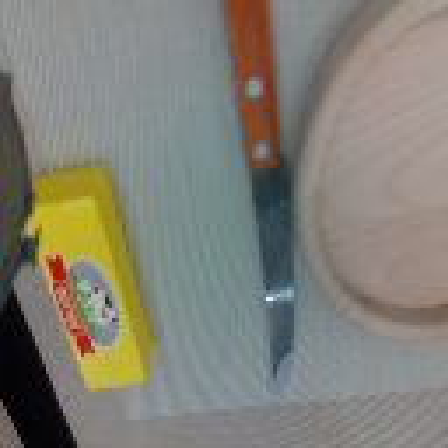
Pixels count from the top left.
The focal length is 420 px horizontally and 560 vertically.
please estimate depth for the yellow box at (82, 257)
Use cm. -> 21.0 cm
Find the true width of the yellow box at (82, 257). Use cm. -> 4.1 cm
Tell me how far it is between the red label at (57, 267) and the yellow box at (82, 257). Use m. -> 0.014 m
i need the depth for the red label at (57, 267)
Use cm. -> 21.2 cm
